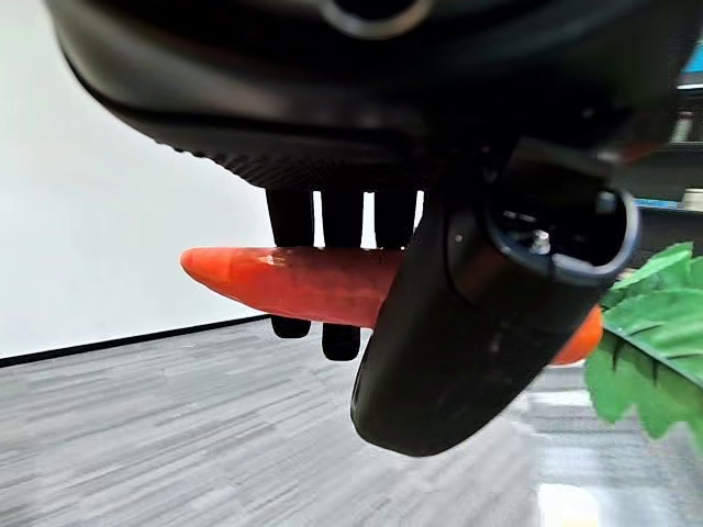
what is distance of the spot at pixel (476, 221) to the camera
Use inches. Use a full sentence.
From the lens, the spot at pixel (476, 221) is about 2.2 in away.

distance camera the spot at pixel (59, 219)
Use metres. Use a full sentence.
The range from the camera to the spot at pixel (59, 219) is 1.321 m.

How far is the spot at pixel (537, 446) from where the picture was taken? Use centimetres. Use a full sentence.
The spot at pixel (537, 446) lies at roughly 122.5 cm from the camera.

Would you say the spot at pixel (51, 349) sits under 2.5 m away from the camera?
yes

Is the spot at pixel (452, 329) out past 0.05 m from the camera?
yes

